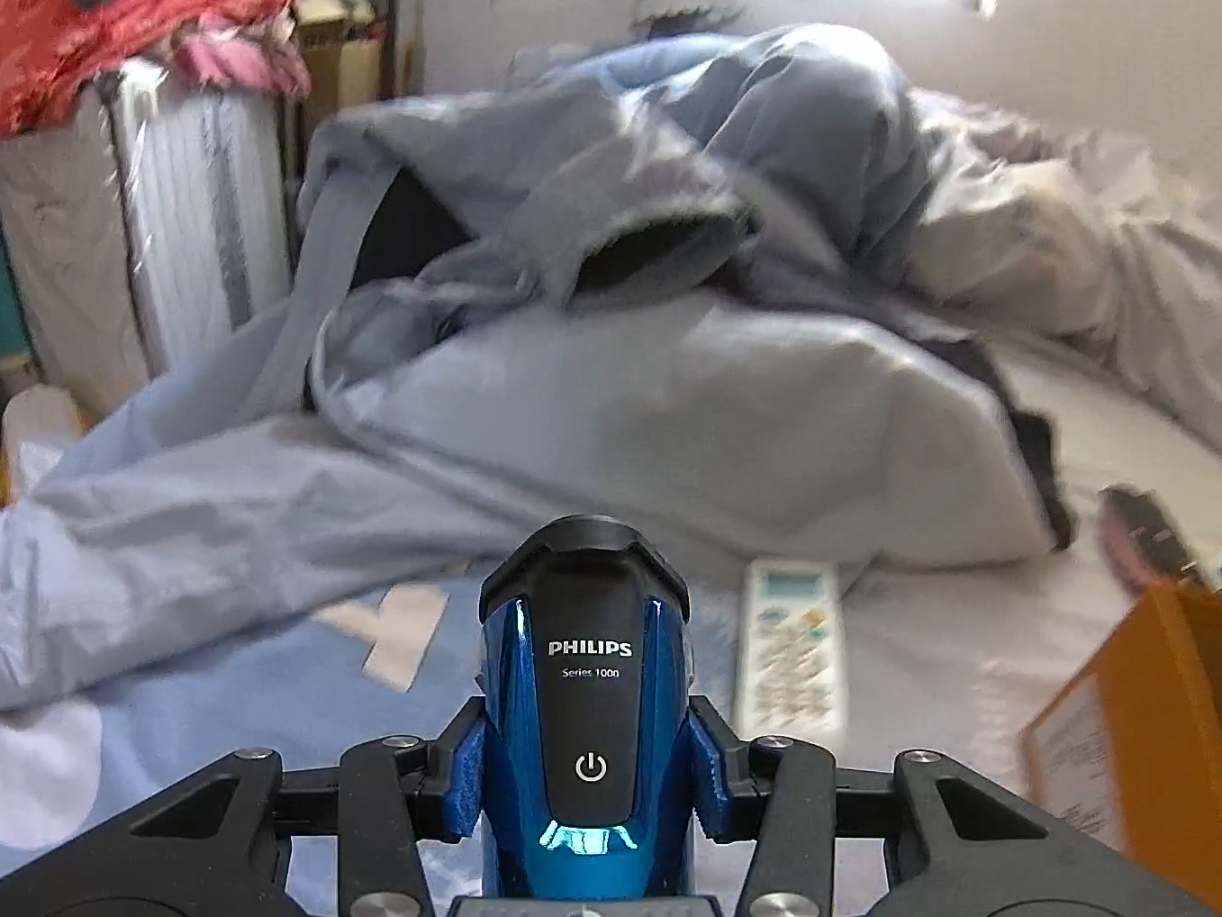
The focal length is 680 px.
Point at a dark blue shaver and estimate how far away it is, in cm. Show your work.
Pixel: (587, 612)
Opposite edges: (487, 709), (686, 706)
Size in the image = √((686 − 487)² + (709 − 706)²) = 199 px
Real size ≈ 3.8 cm
Depth = focal length × real size / size in the image = 680 × 3.8 / 199 = 13.0 cm
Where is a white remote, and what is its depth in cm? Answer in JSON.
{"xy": [792, 644], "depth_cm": 31.0}
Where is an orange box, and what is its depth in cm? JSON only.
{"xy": [1137, 782], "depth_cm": 18.6}
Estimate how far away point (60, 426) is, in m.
0.718
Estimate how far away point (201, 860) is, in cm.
6.3
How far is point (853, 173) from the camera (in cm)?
57.7
